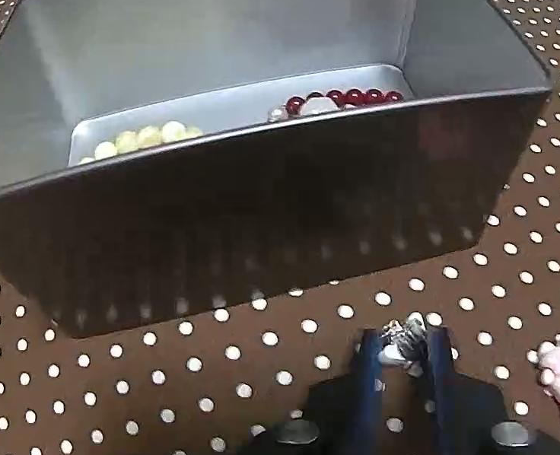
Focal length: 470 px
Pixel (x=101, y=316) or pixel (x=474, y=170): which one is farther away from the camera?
pixel (x=101, y=316)
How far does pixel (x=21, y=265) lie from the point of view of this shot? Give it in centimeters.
10.2
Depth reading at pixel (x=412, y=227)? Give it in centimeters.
12.5
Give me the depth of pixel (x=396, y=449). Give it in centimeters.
11.5
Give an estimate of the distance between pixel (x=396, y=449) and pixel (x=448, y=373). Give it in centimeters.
3.5
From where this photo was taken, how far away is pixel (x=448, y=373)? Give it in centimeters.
9.5
